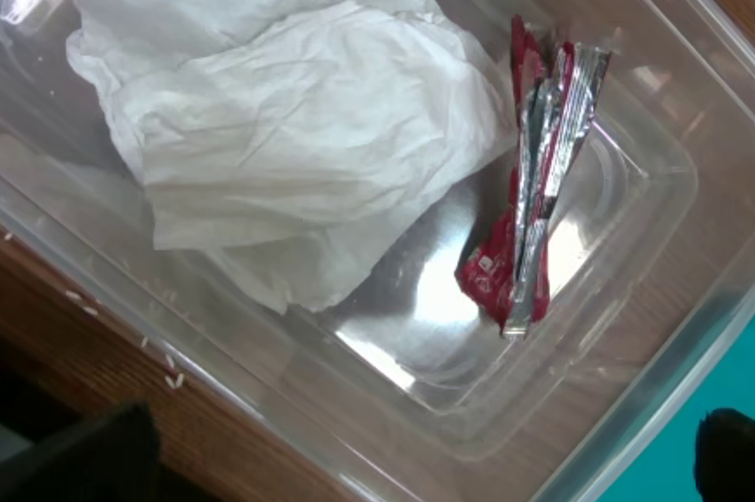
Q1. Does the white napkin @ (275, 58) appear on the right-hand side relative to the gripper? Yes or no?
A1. no

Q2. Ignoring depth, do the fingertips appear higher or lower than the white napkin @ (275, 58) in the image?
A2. lower

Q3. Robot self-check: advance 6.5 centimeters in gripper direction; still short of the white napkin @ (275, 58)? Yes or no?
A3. yes

